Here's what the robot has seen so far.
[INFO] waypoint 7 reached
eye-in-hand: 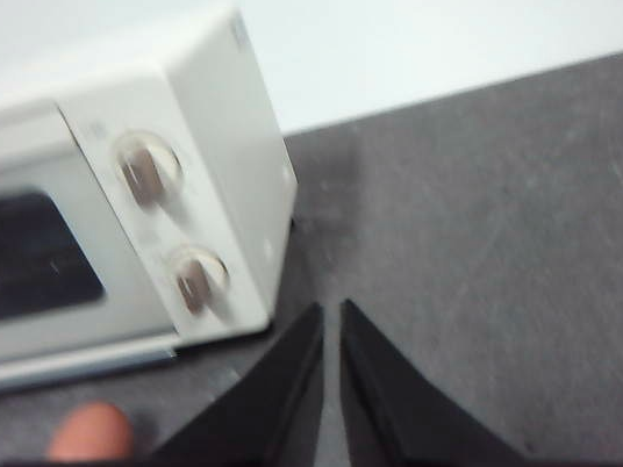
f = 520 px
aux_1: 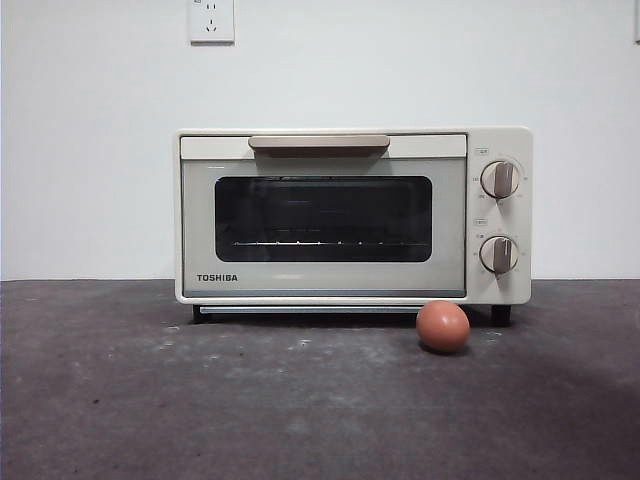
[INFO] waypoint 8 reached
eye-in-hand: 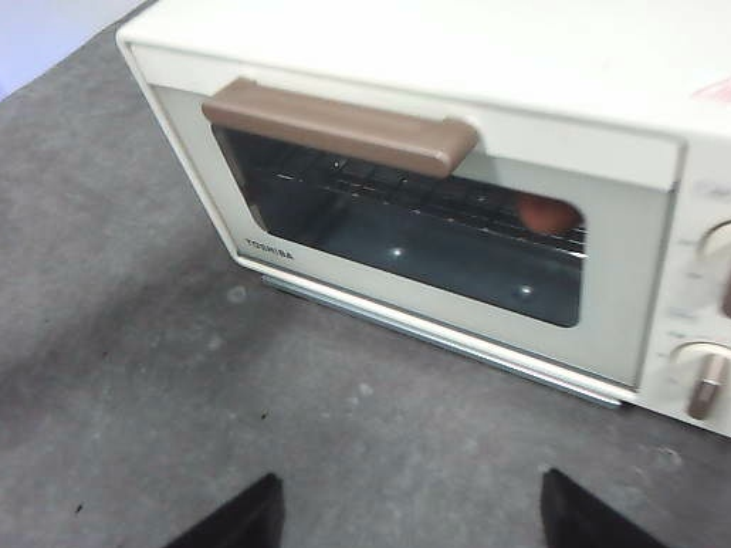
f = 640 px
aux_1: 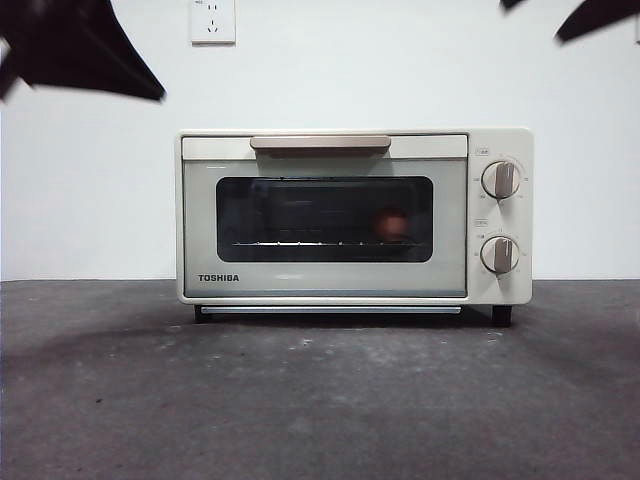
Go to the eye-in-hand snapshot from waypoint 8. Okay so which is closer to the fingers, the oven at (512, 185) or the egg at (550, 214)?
oven
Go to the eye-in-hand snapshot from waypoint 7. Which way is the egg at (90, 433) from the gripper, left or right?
left
